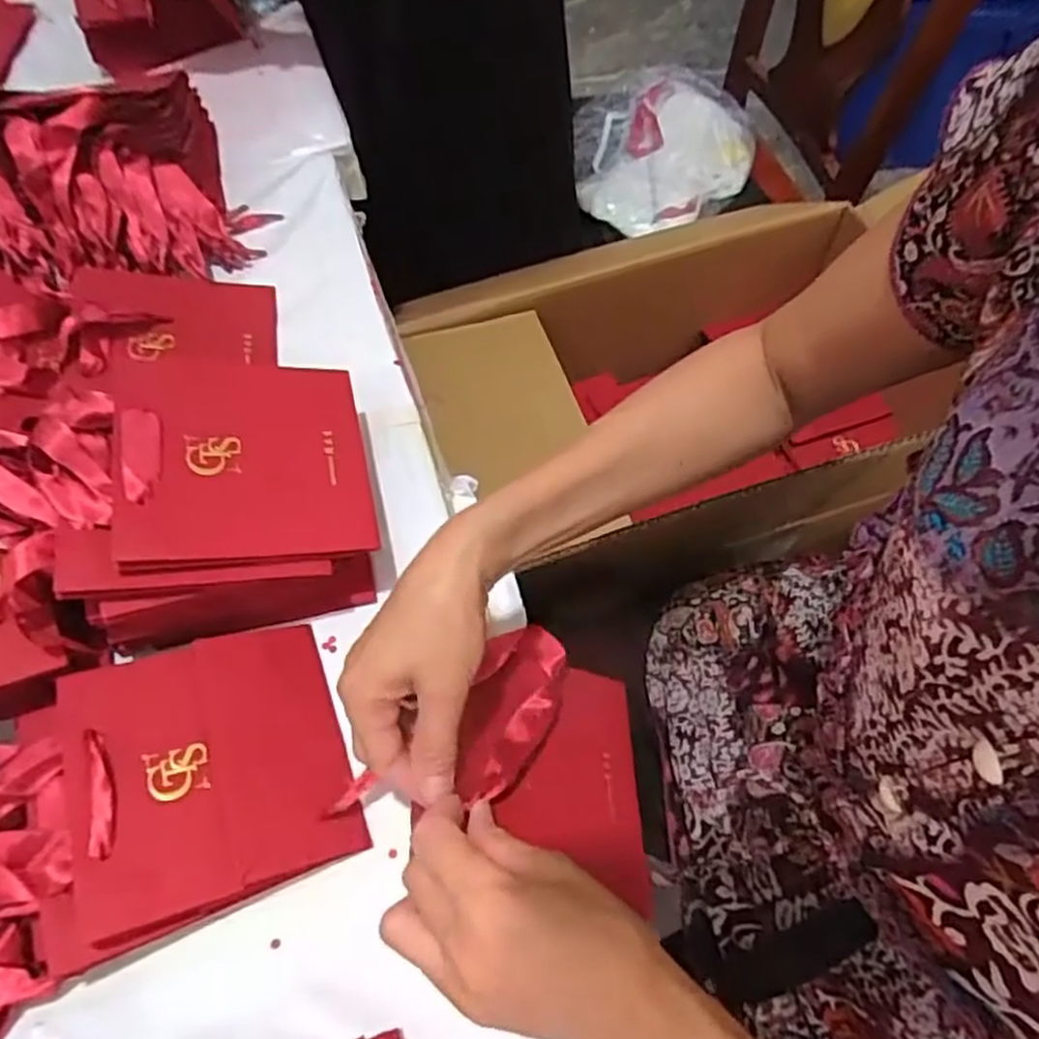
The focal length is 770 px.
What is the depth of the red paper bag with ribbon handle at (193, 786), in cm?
42.1
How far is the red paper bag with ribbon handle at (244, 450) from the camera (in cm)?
45.8
